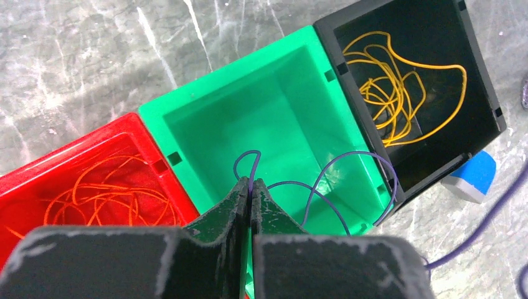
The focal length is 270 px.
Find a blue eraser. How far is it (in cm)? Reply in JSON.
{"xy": [470, 180], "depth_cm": 28.4}
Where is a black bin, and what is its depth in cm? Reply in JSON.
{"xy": [428, 27], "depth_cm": 21.9}
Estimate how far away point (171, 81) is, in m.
0.227
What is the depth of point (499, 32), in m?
0.308
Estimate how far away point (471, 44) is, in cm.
20.0
